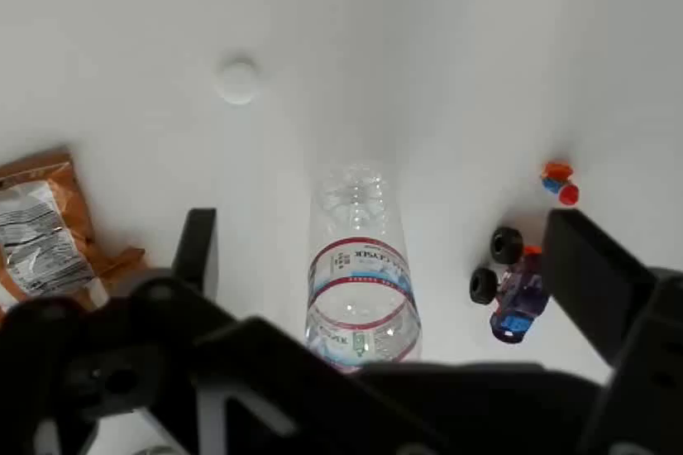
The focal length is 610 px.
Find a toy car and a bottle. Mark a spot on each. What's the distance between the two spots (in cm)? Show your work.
Toy car: pixel (515, 290), depth ≈ 43.1 cm
Bottle: pixel (360, 325), depth ≈ 31.2 cm
Offset across the image ≈ 12.8 cm
Depth offset = 43.1 - 31.2 = 11.9 cm
Distance = sqrt(offset across the image^2 + depth offset^2) = sqrt(12.8^2 + 11.9^2) = 17.5 cm
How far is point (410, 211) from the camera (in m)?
0.449
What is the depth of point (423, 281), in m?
0.478
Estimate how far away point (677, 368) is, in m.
0.087
